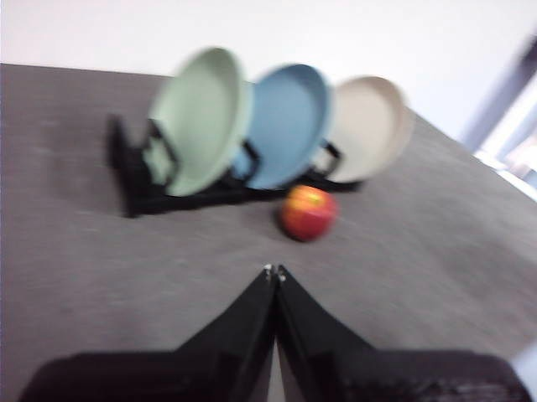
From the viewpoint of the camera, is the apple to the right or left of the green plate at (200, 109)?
Right.
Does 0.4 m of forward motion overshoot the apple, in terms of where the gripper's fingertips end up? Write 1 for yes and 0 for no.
1
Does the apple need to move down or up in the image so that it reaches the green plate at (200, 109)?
Up.
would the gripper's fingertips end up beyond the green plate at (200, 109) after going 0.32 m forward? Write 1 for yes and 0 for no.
0
